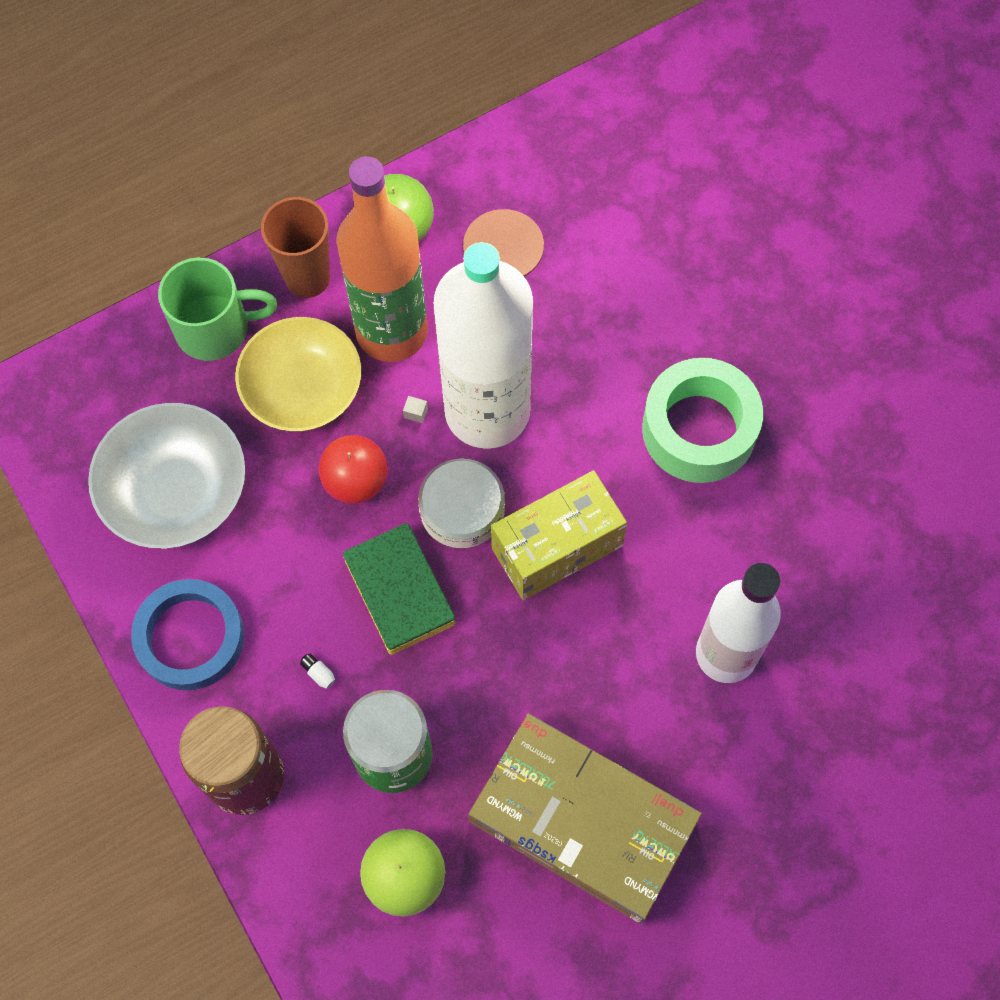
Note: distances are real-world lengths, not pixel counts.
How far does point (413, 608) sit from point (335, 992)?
35.8cm

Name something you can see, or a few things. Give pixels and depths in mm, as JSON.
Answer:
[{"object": "box", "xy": [558, 535], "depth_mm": 1487}]

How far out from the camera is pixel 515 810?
1.42 meters

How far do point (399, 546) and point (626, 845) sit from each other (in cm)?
36.1

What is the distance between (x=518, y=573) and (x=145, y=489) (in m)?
0.39

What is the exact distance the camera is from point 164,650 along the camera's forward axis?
60.00 inches

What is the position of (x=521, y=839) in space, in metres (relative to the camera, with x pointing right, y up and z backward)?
(0.019, -0.305, -1.411)

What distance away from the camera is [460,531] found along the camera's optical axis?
1.53 meters

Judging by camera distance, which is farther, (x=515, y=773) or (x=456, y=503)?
(x=456, y=503)

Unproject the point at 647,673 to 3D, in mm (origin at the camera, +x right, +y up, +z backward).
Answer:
(142, -167, -1512)

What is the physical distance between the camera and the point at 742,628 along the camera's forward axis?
4.469 ft

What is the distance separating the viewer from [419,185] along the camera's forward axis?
1636 millimetres

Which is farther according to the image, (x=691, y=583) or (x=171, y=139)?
(x=171, y=139)

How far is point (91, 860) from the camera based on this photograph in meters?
2.05

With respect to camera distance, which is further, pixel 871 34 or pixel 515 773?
pixel 871 34

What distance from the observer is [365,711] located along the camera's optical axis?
4.557ft

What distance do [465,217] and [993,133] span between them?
0.59 metres

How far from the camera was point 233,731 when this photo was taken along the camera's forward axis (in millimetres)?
1352
